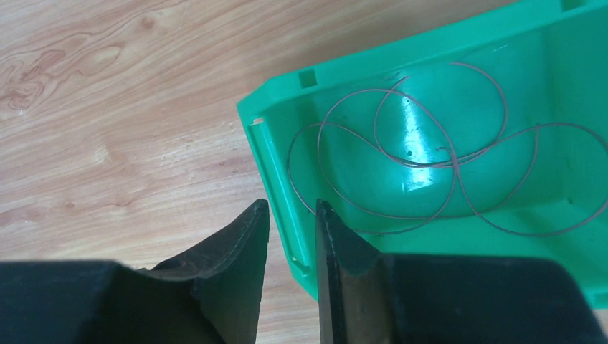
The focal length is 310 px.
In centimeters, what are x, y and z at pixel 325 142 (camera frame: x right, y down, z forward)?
(1.6, -1.9, 20.6)

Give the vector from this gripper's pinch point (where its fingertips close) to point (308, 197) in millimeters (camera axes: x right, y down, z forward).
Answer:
(11, -1, 43)

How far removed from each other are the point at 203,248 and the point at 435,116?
0.16 m

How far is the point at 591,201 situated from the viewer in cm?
15.5

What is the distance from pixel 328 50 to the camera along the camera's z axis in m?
0.19

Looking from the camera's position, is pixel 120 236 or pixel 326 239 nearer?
pixel 326 239

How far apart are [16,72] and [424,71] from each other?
1.043ft

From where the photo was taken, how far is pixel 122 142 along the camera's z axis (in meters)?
0.25

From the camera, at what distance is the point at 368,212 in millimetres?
213

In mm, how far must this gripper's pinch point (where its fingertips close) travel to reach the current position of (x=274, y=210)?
27

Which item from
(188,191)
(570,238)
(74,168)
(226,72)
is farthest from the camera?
(74,168)

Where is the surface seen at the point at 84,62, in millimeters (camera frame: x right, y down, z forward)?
(-167, -83, 235)

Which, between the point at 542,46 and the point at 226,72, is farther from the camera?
the point at 226,72

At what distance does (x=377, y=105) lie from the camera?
7.59 inches

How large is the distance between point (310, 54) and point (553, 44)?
0.425 ft

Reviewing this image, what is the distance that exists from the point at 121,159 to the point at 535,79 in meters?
0.29

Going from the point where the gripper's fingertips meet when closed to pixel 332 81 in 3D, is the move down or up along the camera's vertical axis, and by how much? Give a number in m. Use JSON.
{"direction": "up", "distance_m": 0.053}

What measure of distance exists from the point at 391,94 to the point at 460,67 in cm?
4.1

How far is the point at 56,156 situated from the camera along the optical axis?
0.27 meters

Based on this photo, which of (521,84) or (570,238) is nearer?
(570,238)

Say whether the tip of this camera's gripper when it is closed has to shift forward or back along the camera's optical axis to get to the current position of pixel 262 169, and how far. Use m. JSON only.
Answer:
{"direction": "forward", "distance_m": 0.019}

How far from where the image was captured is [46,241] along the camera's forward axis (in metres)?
0.30

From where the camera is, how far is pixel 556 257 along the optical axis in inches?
5.52

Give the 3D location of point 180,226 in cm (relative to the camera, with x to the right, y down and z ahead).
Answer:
(-10.1, 4.7, 25.6)

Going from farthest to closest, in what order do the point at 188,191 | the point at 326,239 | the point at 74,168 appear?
the point at 74,168, the point at 188,191, the point at 326,239

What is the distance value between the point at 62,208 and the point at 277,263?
0.21 meters

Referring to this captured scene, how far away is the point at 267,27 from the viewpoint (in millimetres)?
197
